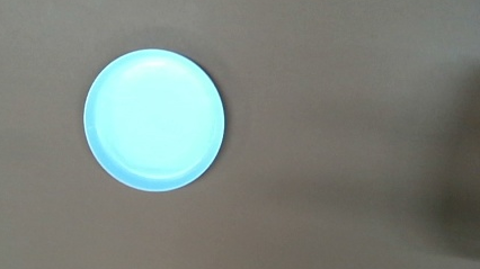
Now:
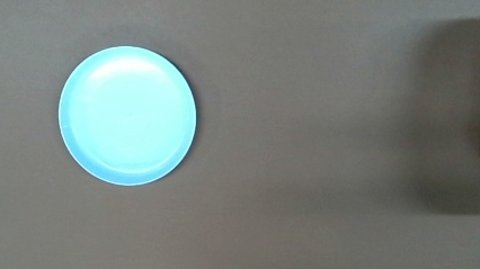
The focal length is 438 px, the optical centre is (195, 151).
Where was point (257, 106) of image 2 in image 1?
[288, 125]
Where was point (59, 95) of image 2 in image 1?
[87, 90]
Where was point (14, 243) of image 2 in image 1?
[26, 232]
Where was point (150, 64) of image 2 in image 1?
[183, 70]
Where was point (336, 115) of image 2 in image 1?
[368, 144]
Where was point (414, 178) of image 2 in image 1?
[440, 218]
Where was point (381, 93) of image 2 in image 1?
[419, 128]
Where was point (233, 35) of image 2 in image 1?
[273, 50]
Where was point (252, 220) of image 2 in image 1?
[268, 239]
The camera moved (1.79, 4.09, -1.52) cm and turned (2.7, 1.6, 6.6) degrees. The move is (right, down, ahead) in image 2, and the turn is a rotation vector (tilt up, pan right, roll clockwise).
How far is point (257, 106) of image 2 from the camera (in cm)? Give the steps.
In image 1: (288, 125)
Lens distortion: small
Corrected for the turn = (288, 125) rotated by (-2.7, -1.6, -6.6) degrees = (273, 136)
Shift in y = 136 - 106 = 30 px
Pixels from centre = 136 - 151 = -15 px
Depth = (focal length * move down - pixels from centre * move ahead) / shift = (438 * 4.09 - (-15) * (-1.52)) / 30 = (1791.42 - 22.8) / 30 = 1768.62 / 30 = 59.0 cm
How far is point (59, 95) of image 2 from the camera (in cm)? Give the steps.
In image 1: (87, 90)
Lens distortion: small
Corrected for the turn = (87, 90) rotated by (-2.7, -1.6, -6.6) degrees = (69, 124)
Shift in y = 124 - 95 = 29 px
Pixels from centre = 124 - 151 = -27 px
Depth = (focal length * move down - pixels from centre * move ahead) / shift = (438 * 4.09 - (-27) * (-1.52)) / 29 = (1791.42 - 41.04) / 29 = 1750.38 / 29 = 60.4 cm
